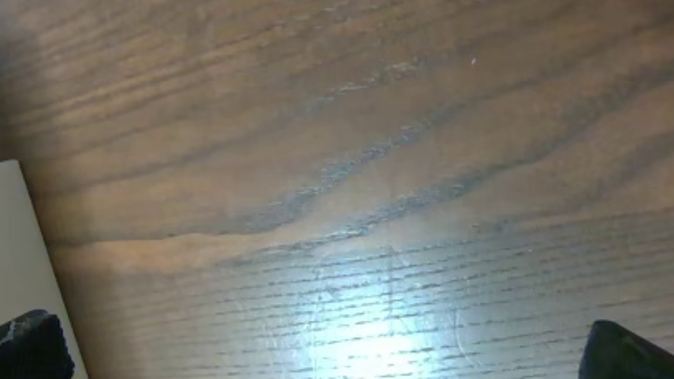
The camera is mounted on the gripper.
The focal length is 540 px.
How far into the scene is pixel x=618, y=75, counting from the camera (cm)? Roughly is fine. 17 cm
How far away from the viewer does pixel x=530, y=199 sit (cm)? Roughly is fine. 19 cm
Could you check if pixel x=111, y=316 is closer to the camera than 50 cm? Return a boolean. true
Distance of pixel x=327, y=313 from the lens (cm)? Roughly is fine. 22 cm
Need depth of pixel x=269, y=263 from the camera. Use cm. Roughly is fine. 23 cm
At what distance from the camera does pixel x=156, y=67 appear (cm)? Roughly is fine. 22 cm
